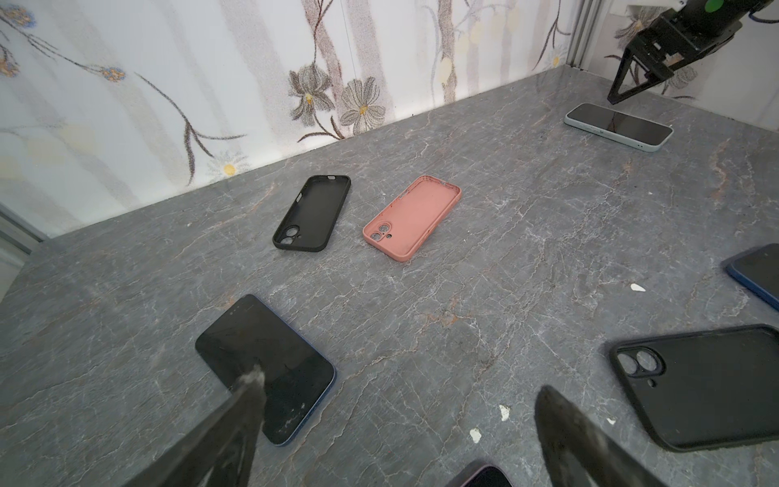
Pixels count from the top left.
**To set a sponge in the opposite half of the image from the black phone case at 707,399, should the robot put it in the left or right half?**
Left

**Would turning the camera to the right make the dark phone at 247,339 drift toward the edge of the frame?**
Yes

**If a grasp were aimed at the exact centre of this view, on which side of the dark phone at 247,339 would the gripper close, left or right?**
Right

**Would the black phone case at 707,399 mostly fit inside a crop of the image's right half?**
Yes

